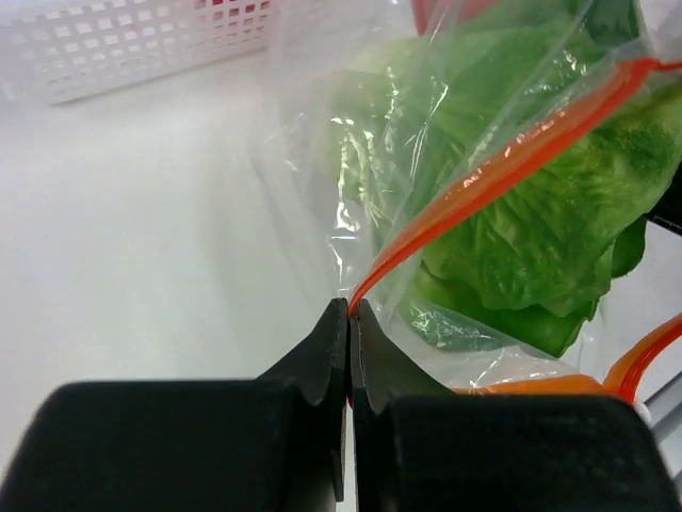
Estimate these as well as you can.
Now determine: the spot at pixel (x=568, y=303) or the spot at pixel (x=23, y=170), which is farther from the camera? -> spot at pixel (x=23, y=170)
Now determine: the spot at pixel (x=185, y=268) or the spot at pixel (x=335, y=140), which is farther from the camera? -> spot at pixel (x=335, y=140)
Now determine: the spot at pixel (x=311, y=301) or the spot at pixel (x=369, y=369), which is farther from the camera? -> spot at pixel (x=311, y=301)
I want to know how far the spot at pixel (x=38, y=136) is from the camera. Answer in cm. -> 27.0
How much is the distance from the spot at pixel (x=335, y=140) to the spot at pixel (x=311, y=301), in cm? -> 11.9
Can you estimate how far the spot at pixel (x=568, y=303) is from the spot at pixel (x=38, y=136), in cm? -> 32.1
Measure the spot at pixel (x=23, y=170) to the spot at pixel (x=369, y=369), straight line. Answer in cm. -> 28.5
